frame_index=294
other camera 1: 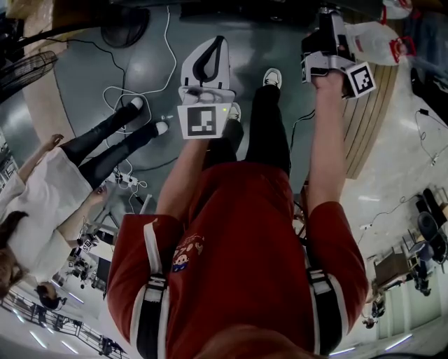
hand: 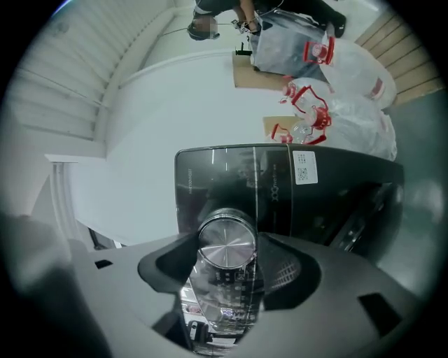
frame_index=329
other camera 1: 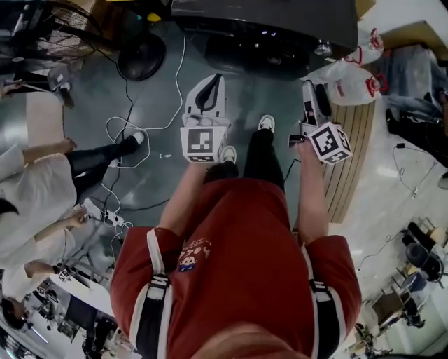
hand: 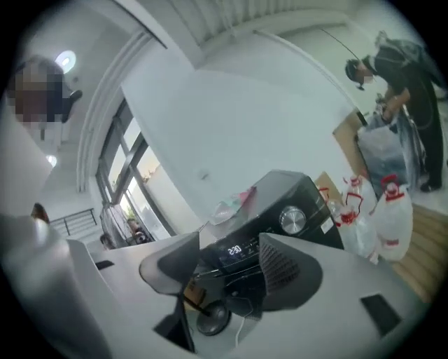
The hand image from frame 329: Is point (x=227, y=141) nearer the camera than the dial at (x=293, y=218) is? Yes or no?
No.
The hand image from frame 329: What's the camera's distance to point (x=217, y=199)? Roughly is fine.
Close to 119 centimeters.
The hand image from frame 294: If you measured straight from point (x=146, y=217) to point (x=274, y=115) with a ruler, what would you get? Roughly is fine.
approx 170 centimeters
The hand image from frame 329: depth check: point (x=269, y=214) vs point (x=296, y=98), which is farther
Looks like point (x=296, y=98).
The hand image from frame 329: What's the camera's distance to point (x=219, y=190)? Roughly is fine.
117 centimeters, roughly.
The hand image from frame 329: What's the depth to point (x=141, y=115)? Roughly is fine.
Maybe 136 centimeters.
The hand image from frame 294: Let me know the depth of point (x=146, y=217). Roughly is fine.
I'd say 99 centimeters.
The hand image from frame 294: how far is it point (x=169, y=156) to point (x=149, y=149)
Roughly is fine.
Around 27 centimeters.
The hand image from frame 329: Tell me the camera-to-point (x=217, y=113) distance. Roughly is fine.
I'd say 107 centimeters.
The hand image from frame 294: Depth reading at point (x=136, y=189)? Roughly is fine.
It's about 98 centimeters away.
